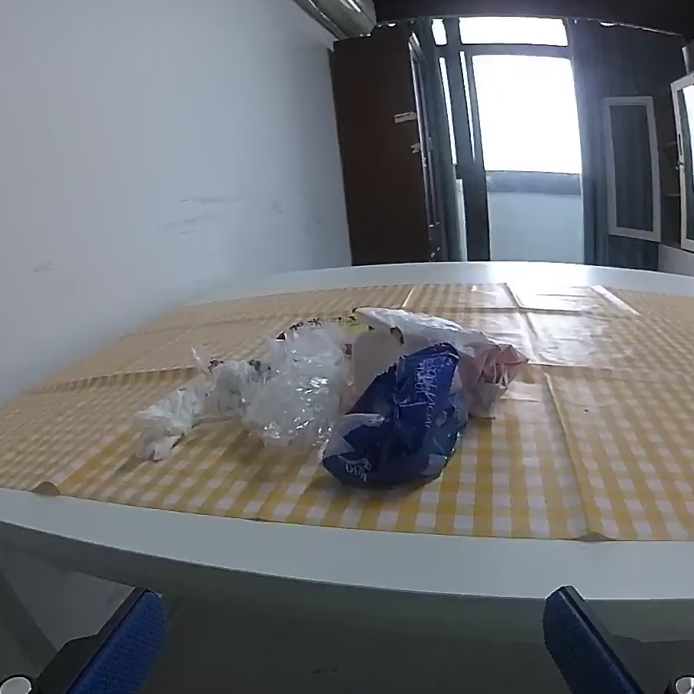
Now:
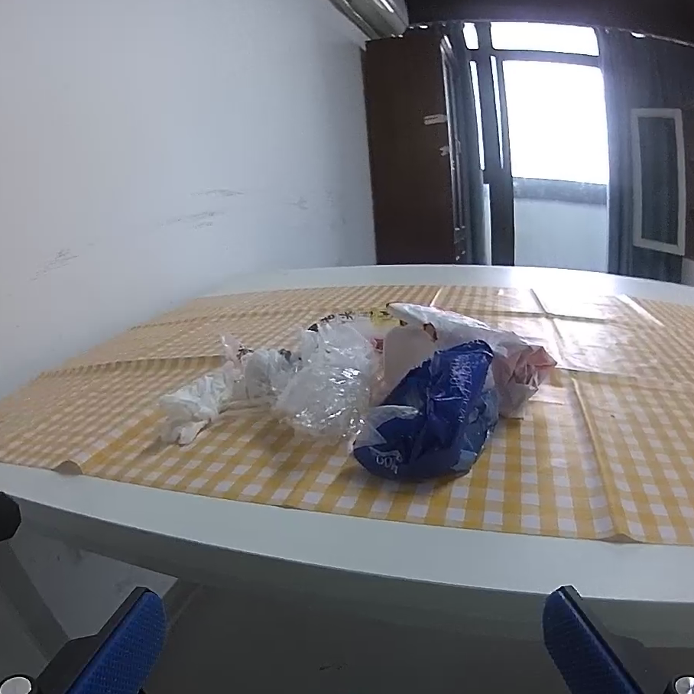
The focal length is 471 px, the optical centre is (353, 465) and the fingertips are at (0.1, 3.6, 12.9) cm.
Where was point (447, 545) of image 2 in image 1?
[417, 552]
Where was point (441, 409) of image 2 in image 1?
[407, 415]
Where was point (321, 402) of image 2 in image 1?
[289, 413]
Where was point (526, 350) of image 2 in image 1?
[494, 349]
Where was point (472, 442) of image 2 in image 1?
[442, 445]
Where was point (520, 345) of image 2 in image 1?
[488, 345]
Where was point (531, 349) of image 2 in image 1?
[499, 348]
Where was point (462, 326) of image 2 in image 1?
[429, 328]
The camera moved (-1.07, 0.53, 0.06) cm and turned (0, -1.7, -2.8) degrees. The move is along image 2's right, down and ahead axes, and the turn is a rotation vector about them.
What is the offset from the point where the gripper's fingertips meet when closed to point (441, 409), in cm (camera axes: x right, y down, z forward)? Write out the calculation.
In image 1: (407, 415)
Lens distortion: too large to triangulate
Depth by eye ≈ 26.9 cm
Right of the camera = (x − centre x) × depth / focal length = (441 − 353) × 26.9 / 471 = 5.0 cm
Down from the camera = (y − centre y) × depth / focal length = (409 − 465) × 26.9 / 471 = -3.2 cm
Offset = (right, down, depth) − fingertips = (5.0, -3.2, 26.9) − (0.1, 3.6, 12.9) = (4.9, -6.8, 14.0) cm
Would closing now pinch that exact spot? no
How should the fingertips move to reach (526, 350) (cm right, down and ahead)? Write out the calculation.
In image 1: (494, 349)
Lens distortion: too large to triangulate
Depth by eye ≈ 31.9 cm
Right of the camera ≈ 12.6 cm
Down from the camera ≈ -8.3 cm
Offset = (right, down, depth) − fingertips = (12.6, -8.3, 31.9) − (0.1, 3.6, 12.9) = (12.5, -11.9, 19.0) cm
Would closing now pinch that exact spot? no
